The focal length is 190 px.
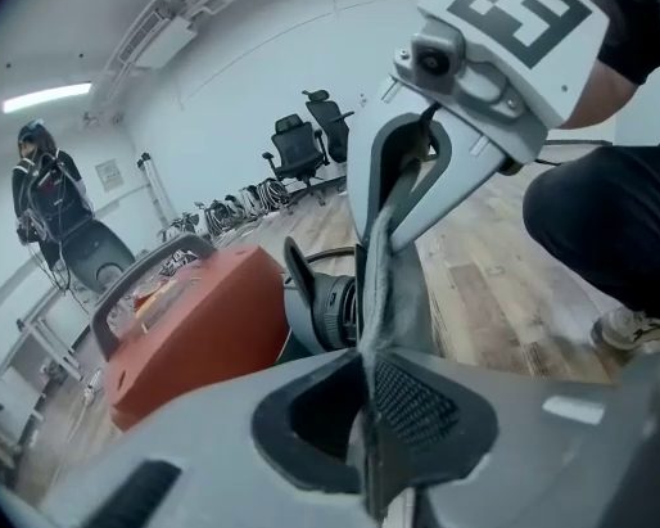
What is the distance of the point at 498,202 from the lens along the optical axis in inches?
32.07

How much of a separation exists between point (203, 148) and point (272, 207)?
163.2 centimetres

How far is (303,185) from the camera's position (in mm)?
2667

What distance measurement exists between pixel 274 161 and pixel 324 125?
1.023 meters

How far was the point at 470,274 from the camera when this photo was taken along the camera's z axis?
1.802 feet

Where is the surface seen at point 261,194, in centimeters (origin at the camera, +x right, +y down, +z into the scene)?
(-95.0, -92.7, 252.6)

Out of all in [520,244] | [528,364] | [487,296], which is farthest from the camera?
[520,244]

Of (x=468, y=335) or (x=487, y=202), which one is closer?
(x=468, y=335)

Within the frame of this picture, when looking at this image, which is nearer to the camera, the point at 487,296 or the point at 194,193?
the point at 487,296

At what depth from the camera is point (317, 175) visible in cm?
253.8

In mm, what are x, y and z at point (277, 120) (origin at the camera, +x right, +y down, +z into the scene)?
(-741, -1857, 2177)

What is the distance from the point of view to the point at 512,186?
2.902 feet

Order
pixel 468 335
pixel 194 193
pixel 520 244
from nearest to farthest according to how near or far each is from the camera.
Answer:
pixel 468 335, pixel 520 244, pixel 194 193

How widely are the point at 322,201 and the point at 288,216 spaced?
1.351ft

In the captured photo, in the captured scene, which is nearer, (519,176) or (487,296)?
(487,296)

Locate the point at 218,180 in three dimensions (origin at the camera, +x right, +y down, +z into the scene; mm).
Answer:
(-1826, -1311, 2841)

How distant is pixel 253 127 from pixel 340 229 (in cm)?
224.4

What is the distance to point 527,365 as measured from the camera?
0.271 meters

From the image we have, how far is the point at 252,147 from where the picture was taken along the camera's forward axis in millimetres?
2446

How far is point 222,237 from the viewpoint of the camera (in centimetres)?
253.3

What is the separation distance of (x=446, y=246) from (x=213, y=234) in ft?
9.912

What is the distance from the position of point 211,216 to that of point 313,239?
7.174 ft

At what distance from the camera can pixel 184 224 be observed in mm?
2881
